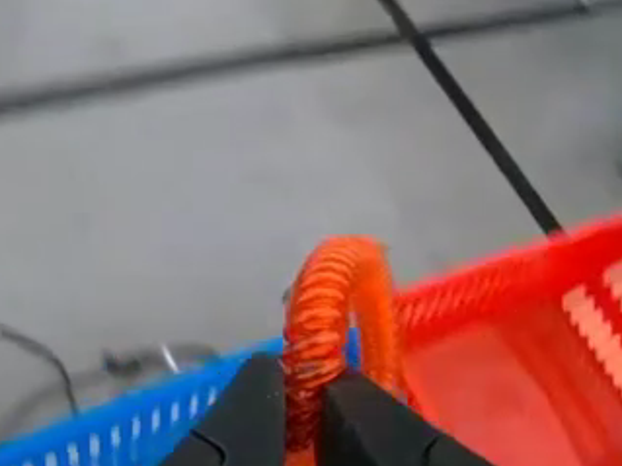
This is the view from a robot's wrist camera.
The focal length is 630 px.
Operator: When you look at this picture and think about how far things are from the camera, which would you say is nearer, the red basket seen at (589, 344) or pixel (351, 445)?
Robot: Pixel (351, 445), I think.
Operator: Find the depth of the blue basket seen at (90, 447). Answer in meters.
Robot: About 0.19 m.
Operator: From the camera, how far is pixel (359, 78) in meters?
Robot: Around 1.90 m.
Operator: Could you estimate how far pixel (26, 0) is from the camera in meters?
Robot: Around 1.65 m.
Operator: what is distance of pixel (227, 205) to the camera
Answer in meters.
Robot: Roughly 1.50 m.
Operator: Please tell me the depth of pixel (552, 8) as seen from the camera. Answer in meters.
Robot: About 2.44 m.
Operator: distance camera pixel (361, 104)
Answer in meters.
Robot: 1.85 m, roughly.
